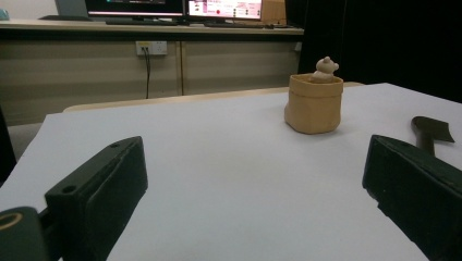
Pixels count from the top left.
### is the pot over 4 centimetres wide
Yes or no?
Yes.

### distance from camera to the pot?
Around 33.0 centimetres.

